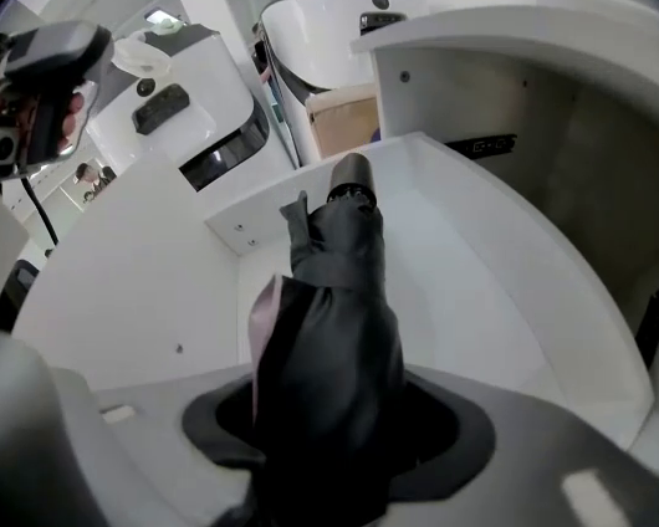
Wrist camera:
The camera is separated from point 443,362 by 13 cm.
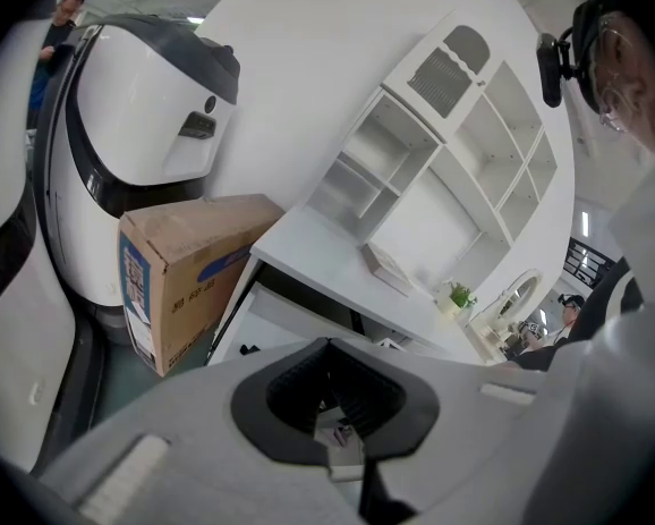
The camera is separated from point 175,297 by 29 cm.
